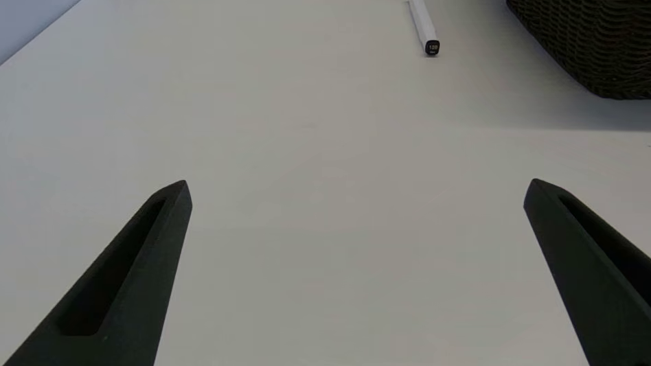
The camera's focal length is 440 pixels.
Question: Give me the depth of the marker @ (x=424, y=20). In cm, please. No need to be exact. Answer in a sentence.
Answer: The marker @ (x=424, y=20) appears at a camera distance of 46 cm.

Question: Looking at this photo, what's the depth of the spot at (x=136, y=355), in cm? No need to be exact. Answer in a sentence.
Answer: Relative to the camera, the spot at (x=136, y=355) sits at a depth of 8 cm.

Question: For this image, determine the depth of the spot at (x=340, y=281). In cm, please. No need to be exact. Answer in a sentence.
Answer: The range from the camera to the spot at (x=340, y=281) is 22 cm.

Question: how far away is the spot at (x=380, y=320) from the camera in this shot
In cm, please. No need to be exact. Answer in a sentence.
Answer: The depth of the spot at (x=380, y=320) is 20 cm.

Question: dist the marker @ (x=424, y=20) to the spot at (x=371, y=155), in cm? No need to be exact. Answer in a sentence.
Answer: A string stretched from the marker @ (x=424, y=20) to the spot at (x=371, y=155) would measure 23 cm.

